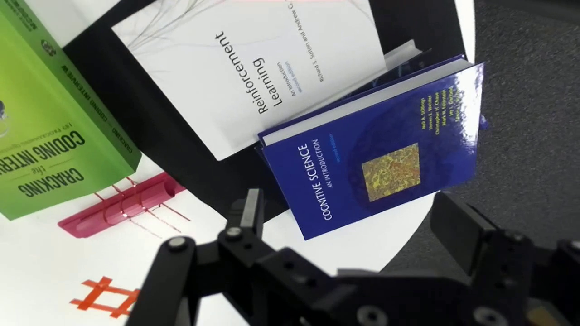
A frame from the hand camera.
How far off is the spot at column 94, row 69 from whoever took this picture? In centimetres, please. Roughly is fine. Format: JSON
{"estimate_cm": 35}
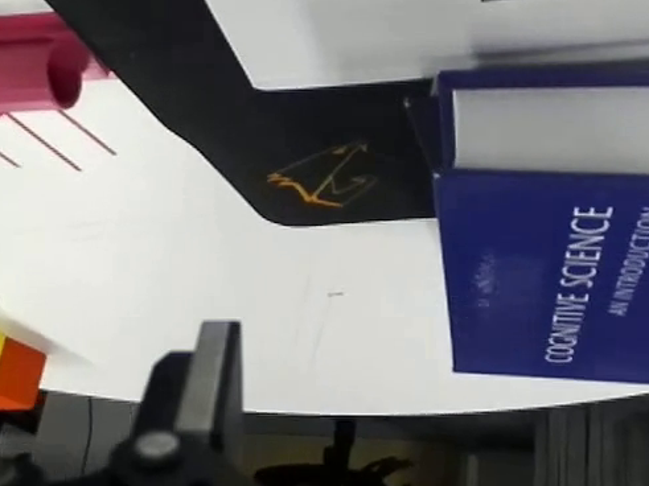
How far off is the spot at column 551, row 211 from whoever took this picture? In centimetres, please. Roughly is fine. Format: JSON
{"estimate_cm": 26}
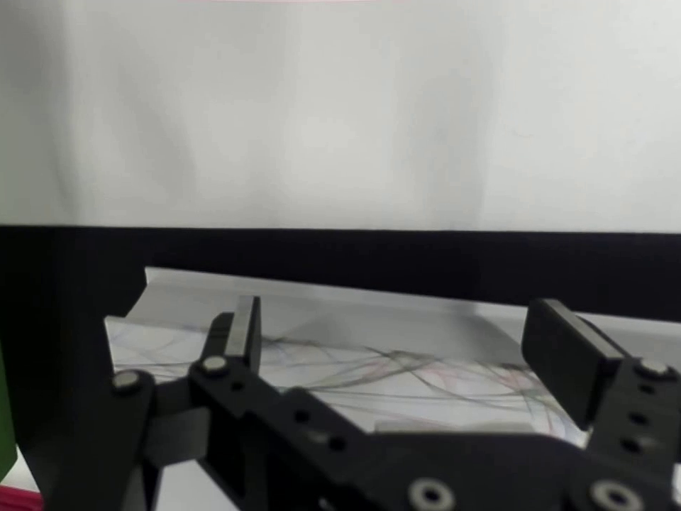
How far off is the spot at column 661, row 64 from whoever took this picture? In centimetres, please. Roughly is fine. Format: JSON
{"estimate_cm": 15}
